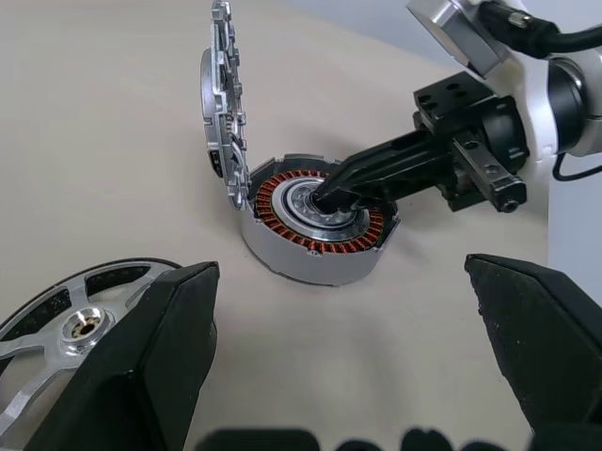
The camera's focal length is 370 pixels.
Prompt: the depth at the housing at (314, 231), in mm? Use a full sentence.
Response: The depth at the housing at (314, 231) is 186 millimetres.

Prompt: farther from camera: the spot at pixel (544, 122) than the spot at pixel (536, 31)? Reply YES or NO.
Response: YES

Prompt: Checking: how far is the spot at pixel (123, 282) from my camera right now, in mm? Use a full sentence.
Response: The spot at pixel (123, 282) lies at roughly 149 millimetres from the camera.

